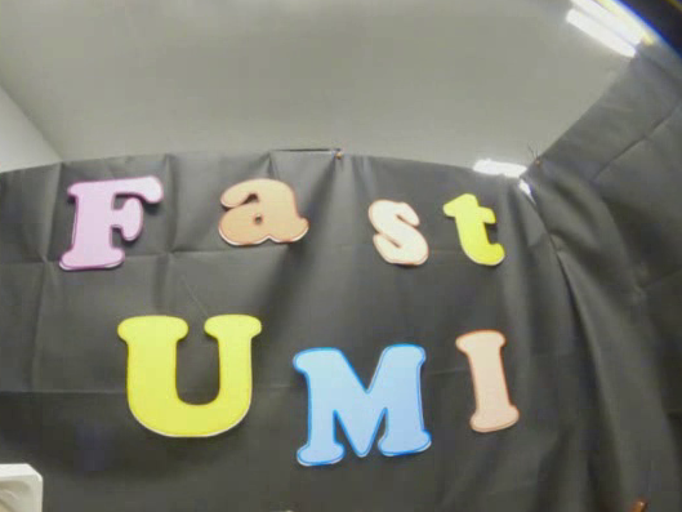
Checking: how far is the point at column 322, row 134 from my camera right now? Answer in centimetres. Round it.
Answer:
301 centimetres
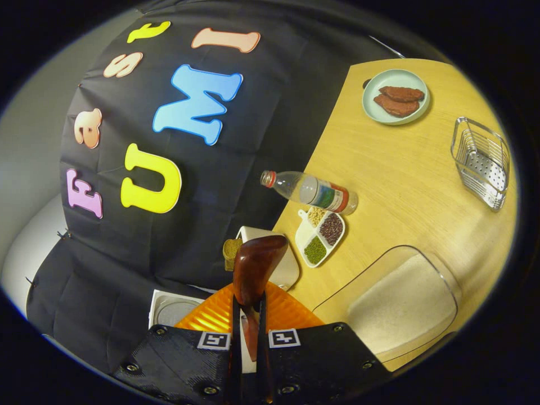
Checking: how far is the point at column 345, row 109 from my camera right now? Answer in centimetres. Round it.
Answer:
48 centimetres
